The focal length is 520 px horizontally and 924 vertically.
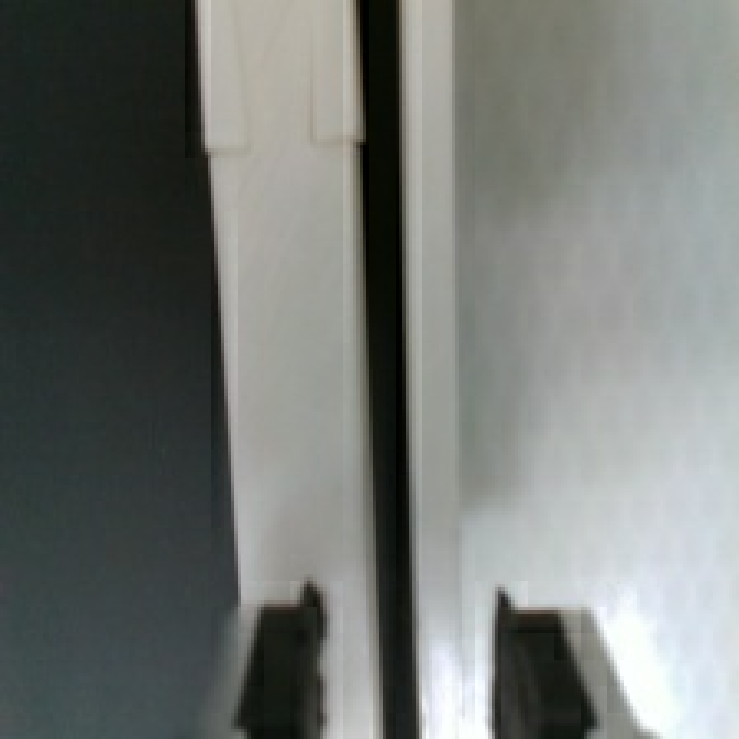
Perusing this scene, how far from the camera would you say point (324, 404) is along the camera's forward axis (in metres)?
0.082

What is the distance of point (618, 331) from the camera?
4.07 inches

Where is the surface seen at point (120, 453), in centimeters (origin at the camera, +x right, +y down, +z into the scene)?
(-5.4, 1.1, 11.0)

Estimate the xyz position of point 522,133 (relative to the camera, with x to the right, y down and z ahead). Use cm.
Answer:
(2.8, -2.5, 9.9)

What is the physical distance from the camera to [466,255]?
10.2cm

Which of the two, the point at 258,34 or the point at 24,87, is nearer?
the point at 258,34

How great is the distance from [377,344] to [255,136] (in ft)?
0.097

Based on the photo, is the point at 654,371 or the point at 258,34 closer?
the point at 258,34

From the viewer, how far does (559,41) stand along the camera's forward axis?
97mm

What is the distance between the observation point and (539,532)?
104mm

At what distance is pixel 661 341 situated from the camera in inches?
4.07

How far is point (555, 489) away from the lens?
107 mm

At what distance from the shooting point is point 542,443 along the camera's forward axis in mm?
106

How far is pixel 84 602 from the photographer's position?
0.115m

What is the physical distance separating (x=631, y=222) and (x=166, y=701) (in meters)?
0.113

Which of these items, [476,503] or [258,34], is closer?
[258,34]

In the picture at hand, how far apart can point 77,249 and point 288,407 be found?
0.179 ft

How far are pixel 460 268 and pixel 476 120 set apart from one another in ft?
0.053

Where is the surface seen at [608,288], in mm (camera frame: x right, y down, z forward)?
(46, -8, 102)

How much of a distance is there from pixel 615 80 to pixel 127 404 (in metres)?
0.103

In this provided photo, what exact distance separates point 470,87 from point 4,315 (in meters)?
0.097
